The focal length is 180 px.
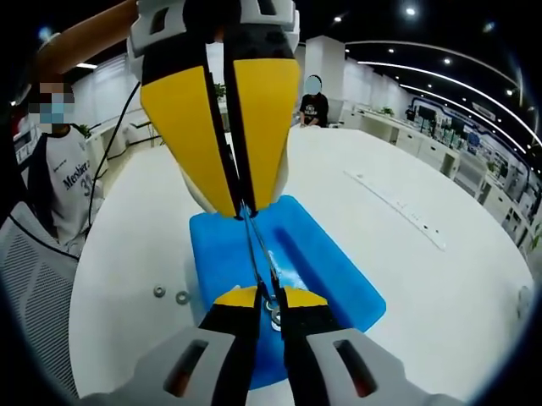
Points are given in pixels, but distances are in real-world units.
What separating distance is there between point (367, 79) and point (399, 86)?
1542 millimetres

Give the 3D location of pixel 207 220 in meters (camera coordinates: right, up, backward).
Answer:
(-0.070, -0.014, -0.182)

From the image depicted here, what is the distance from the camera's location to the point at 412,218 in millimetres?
270

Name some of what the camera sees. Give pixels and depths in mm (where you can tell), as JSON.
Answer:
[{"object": "blue container", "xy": [326, 274], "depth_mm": 163}, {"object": "loose washer", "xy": [158, 292], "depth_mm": 150}, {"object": "small metal washer", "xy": [275, 317]}]

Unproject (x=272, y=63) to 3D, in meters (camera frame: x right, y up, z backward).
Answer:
(0.000, 0.044, -0.042)

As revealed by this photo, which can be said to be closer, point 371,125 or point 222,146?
point 222,146

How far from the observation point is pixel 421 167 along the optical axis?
552 mm

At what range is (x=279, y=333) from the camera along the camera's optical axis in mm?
130

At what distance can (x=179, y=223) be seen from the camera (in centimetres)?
24.0

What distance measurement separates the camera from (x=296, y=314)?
0.073m

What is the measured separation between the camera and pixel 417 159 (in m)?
0.641

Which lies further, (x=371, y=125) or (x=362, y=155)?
(x=371, y=125)

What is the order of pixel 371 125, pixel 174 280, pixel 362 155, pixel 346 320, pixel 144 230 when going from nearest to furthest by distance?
pixel 346 320 → pixel 174 280 → pixel 144 230 → pixel 362 155 → pixel 371 125

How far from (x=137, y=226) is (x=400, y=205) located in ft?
1.603

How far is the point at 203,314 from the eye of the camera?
0.462 feet

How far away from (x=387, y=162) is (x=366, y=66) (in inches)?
213.77

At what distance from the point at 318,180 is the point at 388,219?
164mm

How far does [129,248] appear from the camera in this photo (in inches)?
7.46
